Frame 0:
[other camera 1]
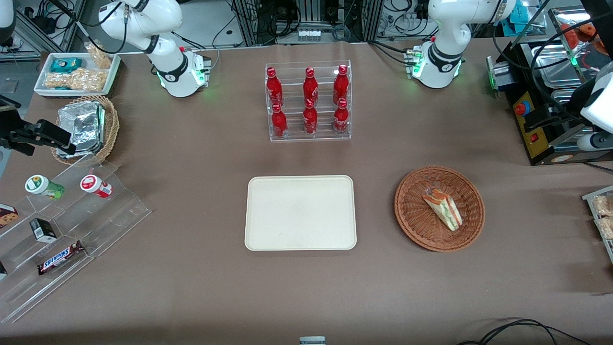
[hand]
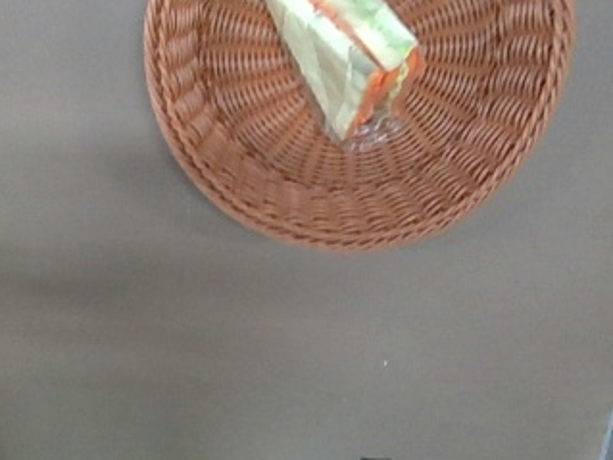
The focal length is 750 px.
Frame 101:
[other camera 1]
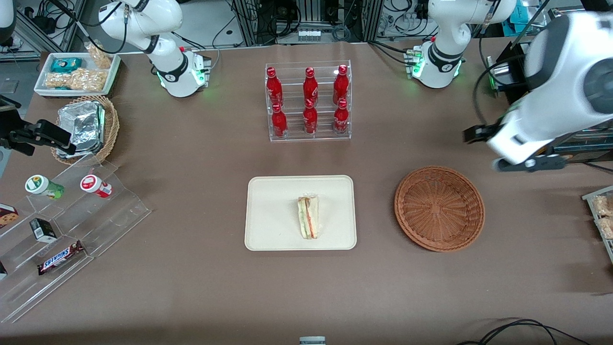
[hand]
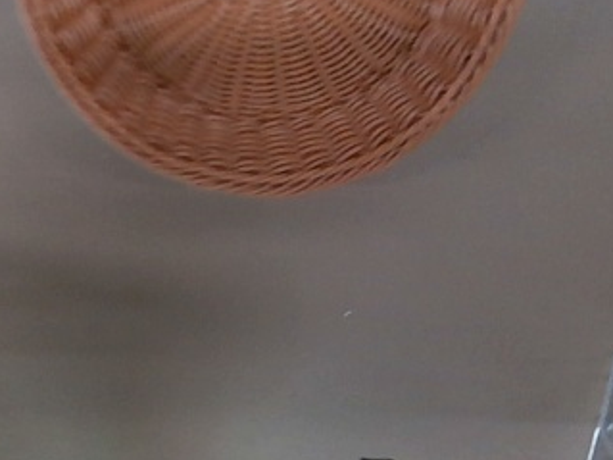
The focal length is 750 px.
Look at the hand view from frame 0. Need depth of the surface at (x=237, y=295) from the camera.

Looks like 63.4cm.

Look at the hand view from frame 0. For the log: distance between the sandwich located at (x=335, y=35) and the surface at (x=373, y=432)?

Around 37.4cm.

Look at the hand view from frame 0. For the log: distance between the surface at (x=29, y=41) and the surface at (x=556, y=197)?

Just about 43.4cm.

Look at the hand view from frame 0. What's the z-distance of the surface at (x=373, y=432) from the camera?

68.6cm or so.

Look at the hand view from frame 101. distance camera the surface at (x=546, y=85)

Close to 51.0cm.

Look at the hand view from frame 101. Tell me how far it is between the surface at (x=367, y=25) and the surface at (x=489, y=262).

Just about 19.9cm.

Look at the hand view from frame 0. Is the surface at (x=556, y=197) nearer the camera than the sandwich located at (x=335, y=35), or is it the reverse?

It looks like the sandwich located at (x=335, y=35) is nearer.

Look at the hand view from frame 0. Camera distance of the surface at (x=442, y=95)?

About 58.2cm.

